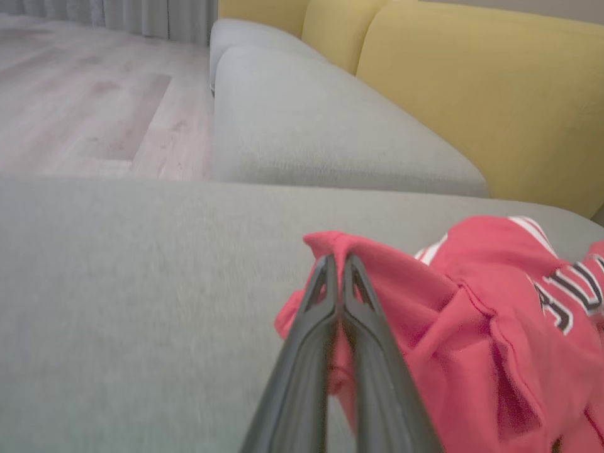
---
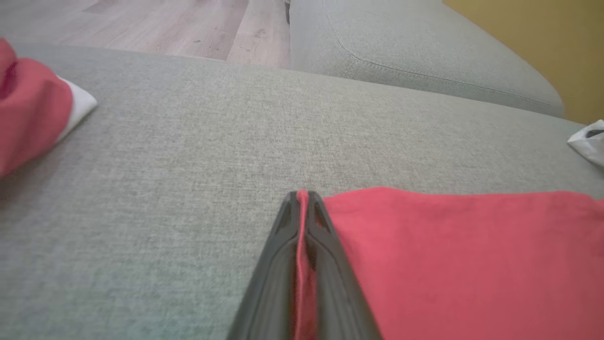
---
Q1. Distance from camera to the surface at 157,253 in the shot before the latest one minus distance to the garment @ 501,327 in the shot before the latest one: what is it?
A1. The surface at 157,253 in the shot before the latest one is 105 mm farther back.

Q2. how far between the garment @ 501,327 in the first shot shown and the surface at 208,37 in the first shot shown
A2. Looks like 3670 mm.

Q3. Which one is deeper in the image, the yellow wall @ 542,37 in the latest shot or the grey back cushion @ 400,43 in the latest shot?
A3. The farther one is the yellow wall.

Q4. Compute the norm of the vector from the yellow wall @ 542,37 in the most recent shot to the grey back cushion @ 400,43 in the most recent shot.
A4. Roughly 507 mm.

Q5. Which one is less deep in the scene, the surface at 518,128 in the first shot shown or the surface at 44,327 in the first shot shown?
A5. The surface at 44,327 in the first shot shown sits closer.

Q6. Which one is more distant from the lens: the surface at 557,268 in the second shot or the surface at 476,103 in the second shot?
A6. The surface at 476,103 in the second shot, by depth.

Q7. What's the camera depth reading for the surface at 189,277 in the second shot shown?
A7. Looks like 78 mm.

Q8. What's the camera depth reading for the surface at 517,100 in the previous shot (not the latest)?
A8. About 640 mm from the camera.

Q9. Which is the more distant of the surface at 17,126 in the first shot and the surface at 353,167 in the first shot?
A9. That's the surface at 17,126 in the first shot.

